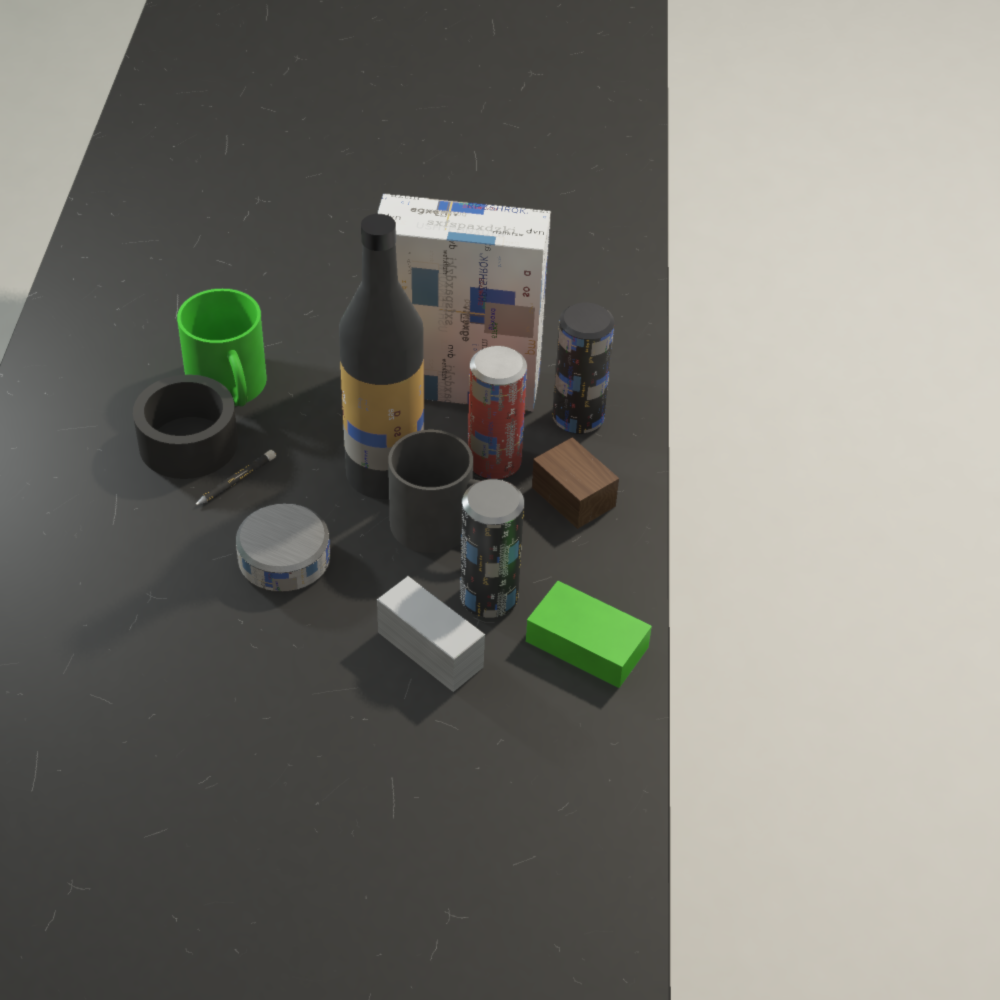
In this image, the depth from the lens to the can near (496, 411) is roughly 1.58 metres.
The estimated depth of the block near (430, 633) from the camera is 1.46 metres.
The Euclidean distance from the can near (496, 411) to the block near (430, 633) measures 0.24 metres.
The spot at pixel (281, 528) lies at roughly 1.55 metres from the camera.
